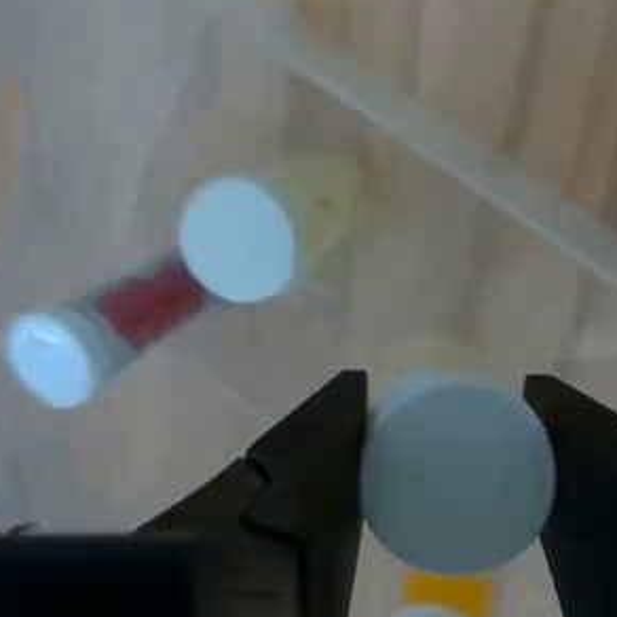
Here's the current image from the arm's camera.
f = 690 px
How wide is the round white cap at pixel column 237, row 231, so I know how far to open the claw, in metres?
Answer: 0.025
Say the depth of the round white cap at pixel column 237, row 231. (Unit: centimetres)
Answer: 13.8
